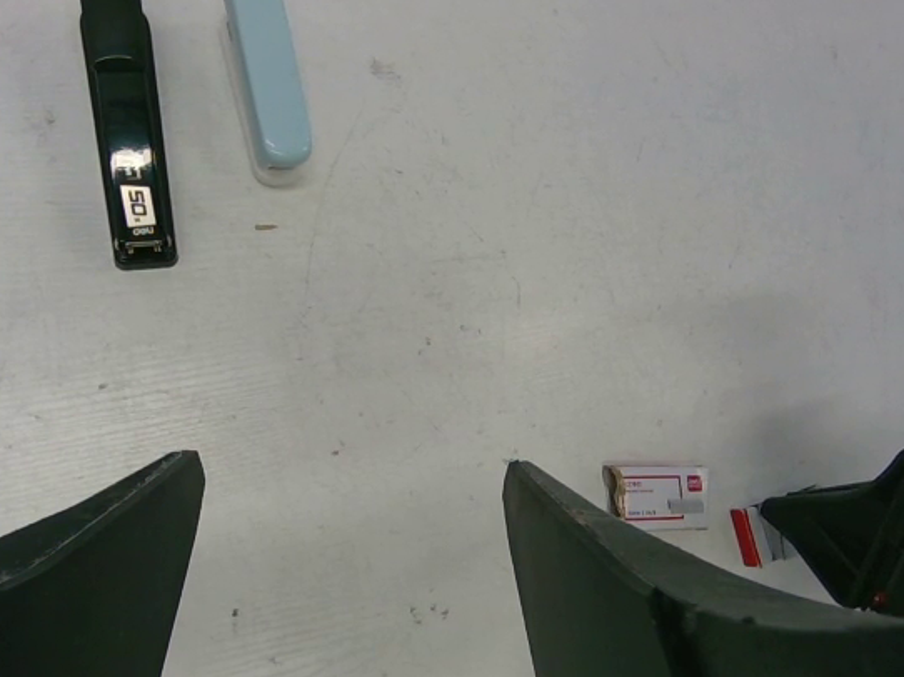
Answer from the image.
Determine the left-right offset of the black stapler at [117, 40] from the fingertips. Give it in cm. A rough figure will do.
12 cm to the left.
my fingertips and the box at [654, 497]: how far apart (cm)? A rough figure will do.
Around 30 cm.
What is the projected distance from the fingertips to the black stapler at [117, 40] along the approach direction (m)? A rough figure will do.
Around 0.24 m.
